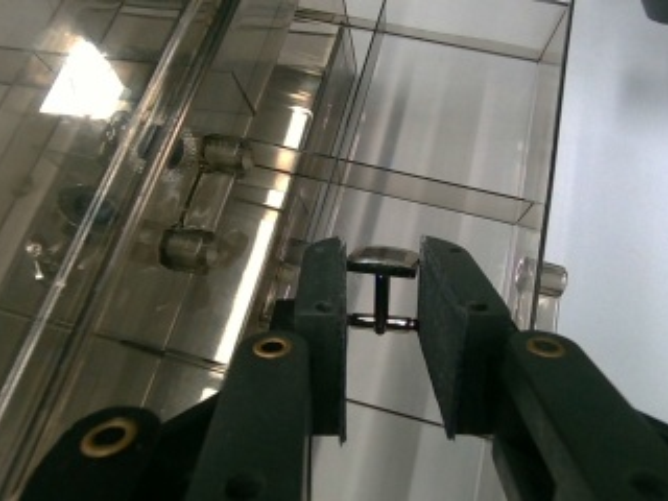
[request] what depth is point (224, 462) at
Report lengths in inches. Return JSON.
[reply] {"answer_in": 2.0}
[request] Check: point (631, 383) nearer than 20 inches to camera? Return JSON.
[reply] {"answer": true}
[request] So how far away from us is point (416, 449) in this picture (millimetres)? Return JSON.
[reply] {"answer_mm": 186}
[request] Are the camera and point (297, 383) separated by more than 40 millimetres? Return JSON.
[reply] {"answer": true}
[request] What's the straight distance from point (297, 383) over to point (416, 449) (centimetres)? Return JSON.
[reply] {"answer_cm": 14.3}
